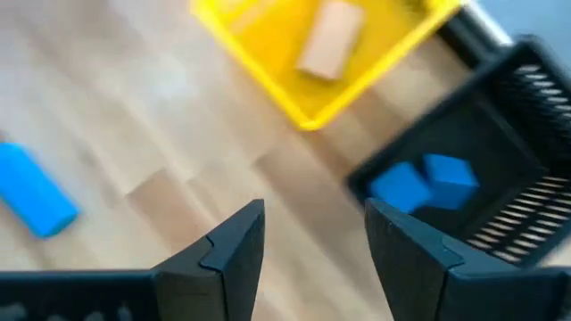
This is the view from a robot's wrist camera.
greater camera distance (the point at column 555, row 287, the point at column 78, row 179) ... point at column 78, row 179
the point at column 121, row 221 depth (from camera) (millimetres) ... 225
line length the point at column 316, row 259 to the point at column 78, row 179 (millimetres) ... 199
measured depth of the point at column 172, row 43 (millimetres) ... 235
